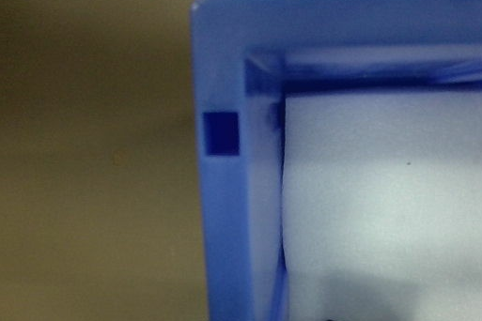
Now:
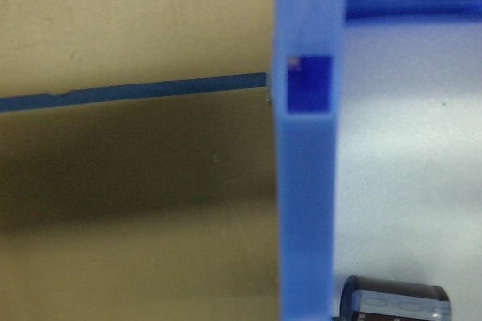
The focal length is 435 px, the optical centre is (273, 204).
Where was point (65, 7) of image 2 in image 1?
out of view
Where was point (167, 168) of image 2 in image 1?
out of view
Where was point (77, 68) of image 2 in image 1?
out of view
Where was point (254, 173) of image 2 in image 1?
out of view
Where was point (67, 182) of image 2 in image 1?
out of view
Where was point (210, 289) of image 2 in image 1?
out of view
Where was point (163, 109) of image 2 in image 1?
out of view
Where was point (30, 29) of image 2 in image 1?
out of view
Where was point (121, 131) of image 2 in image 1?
out of view
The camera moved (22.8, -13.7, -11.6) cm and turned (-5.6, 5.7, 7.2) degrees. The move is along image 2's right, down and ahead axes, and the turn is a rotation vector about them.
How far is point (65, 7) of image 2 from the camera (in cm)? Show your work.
Same point in image 1: out of view, so can't triangulate
Depth ≈ 28.4 cm
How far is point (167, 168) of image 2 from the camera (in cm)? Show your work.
Same point in image 1: out of view, so can't triangulate
Depth ≈ 31.9 cm
